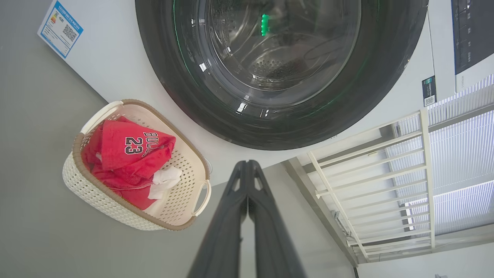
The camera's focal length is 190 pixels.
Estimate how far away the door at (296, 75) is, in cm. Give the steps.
Actual size ~ 47.3 cm
Edges: (156, 75), (401, 75)
Size in the image = 401 - 156 = 245 px
Distance = focal length * actual size / size in the image = 190 * 47.3 / 245 = 36.7 cm
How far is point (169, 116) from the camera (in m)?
0.509
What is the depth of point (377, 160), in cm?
152.7
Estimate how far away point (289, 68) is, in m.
0.422
